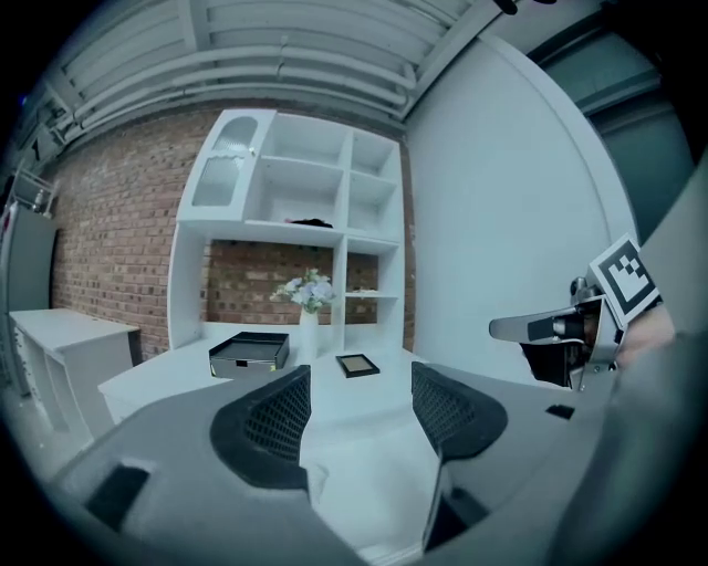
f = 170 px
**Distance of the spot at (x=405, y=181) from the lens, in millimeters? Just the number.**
1167

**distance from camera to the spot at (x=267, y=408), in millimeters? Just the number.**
53

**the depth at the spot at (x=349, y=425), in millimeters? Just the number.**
261

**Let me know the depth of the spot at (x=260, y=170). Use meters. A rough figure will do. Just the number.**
0.60

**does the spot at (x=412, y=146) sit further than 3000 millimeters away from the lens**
No.

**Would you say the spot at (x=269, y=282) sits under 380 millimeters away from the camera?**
No.

